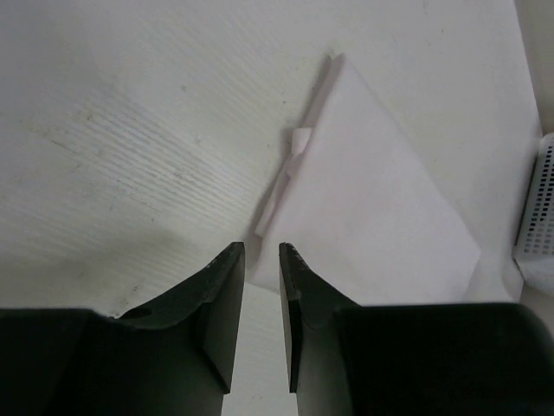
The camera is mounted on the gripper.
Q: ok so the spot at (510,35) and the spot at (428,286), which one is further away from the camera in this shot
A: the spot at (510,35)
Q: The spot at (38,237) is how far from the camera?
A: 130 mm
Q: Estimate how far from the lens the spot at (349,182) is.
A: 259 mm
